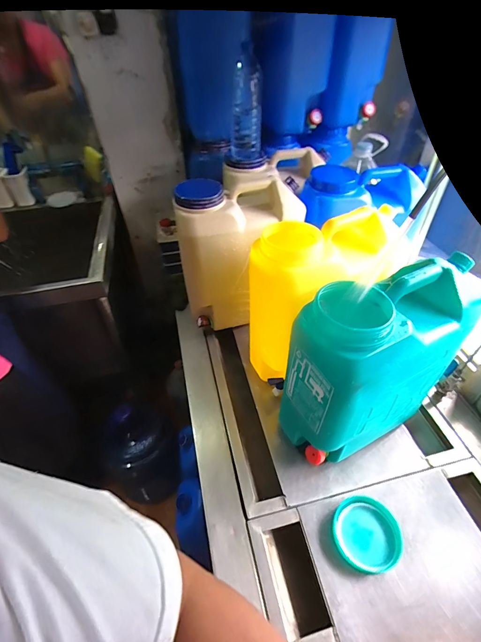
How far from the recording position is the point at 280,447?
79.8 centimetres

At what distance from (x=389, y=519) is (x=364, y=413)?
263 millimetres

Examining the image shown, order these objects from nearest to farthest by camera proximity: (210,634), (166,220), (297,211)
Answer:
1. (210,634)
2. (297,211)
3. (166,220)

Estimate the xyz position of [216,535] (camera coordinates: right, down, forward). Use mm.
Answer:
(-48, 433, 659)

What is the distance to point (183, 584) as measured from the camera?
24.8 cm

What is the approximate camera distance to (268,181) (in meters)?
0.851

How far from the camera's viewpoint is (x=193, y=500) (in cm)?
90.5

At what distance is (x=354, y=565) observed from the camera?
2.017 feet

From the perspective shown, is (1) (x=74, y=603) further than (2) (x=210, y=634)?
No

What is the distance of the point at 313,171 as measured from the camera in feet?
2.878

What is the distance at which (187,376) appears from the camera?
1014 millimetres

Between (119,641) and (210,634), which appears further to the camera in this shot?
(210,634)

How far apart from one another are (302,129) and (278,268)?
0.771 metres

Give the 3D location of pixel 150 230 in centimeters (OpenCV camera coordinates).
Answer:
(-37.4, -37.6, 135.2)

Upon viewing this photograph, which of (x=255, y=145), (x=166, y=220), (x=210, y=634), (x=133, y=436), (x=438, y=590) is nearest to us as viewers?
(x=210, y=634)

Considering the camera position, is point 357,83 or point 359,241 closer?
point 359,241

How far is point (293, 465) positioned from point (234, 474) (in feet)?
0.459

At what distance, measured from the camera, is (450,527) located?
66.4 cm

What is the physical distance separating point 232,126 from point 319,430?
0.845 metres

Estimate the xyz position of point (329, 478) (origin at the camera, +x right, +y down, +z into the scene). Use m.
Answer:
(0.197, 0.349, 0.721)

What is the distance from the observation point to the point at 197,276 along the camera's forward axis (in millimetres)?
930

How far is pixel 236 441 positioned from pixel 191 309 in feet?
1.445

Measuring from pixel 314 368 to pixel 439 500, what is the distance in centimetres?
45.0
